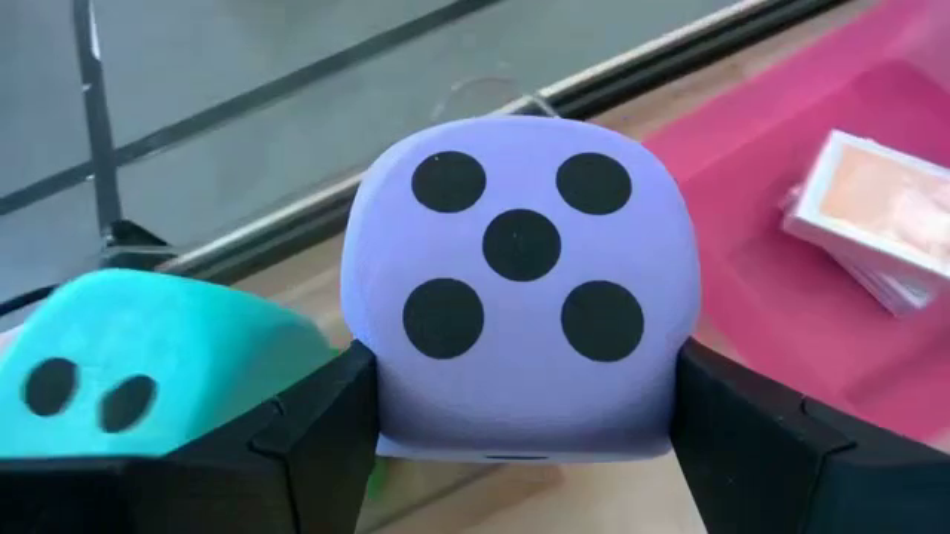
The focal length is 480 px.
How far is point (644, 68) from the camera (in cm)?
34.8
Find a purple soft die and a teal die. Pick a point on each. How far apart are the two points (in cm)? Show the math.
Purple soft die: pixel (520, 282), depth ~ 9.8 cm
Teal die: pixel (134, 370), depth ~ 14.5 cm
Difference across the image ~ 11.7 cm
Depth difference = 14.5 - 9.8 = 4.7 cm
Total distance = sqrt(difference across the image**2 + depth difference**2) = sqrt(11.7**2 + 4.7**2) = 12.6 cm
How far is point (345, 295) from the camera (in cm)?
10.1
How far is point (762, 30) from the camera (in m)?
0.35
